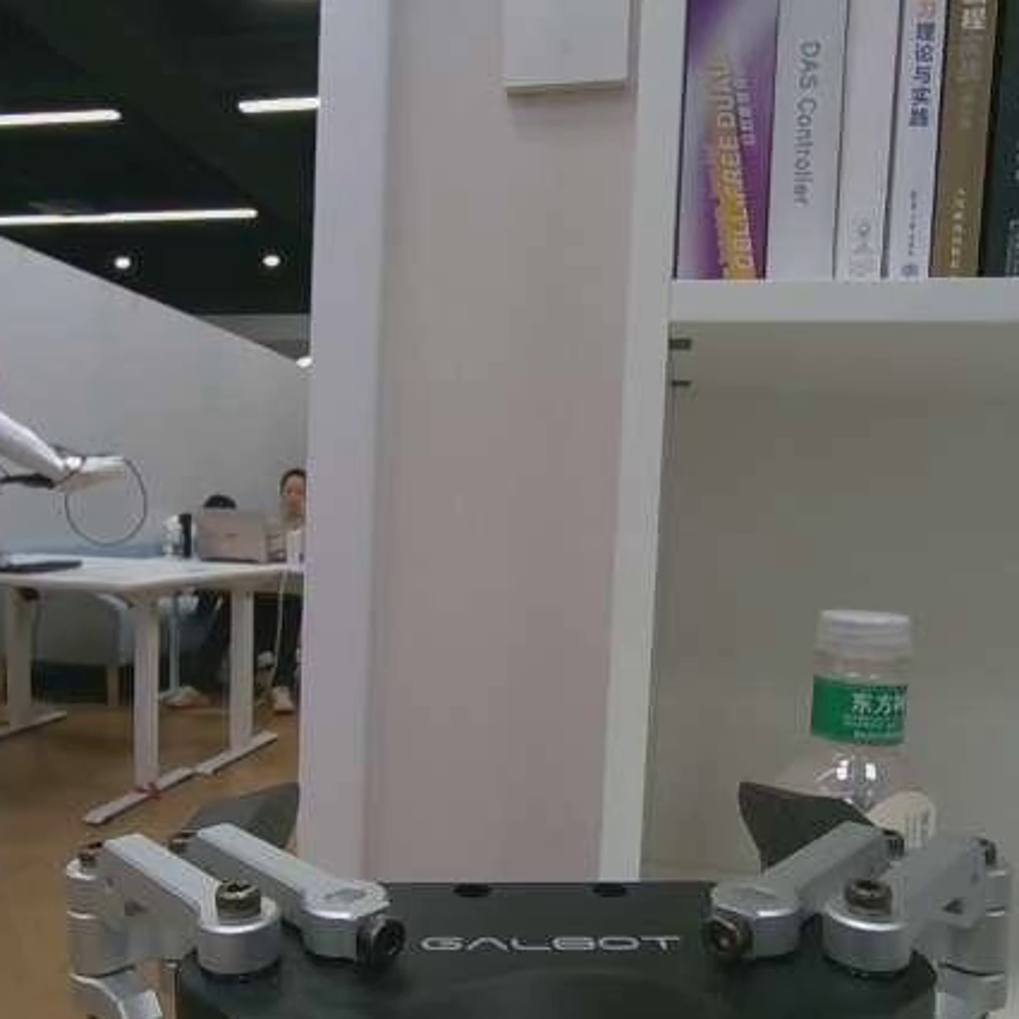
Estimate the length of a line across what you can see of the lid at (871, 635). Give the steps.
True size ≈ 4.0 cm
Endpoints: (816, 635), (910, 635)
Size in the image = 910 - 816 = 94 px
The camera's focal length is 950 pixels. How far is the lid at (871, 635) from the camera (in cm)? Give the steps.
Depth = focal length × true size / size in the image = 950 × 4.0 / 94 = 40.4 cm
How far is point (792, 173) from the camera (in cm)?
44.4
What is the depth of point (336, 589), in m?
0.70
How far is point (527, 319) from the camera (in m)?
0.67
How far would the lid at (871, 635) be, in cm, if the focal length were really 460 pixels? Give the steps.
Depth = focal length × true size / size in the image = 460 × 4.0 / 94 = 19.6 cm
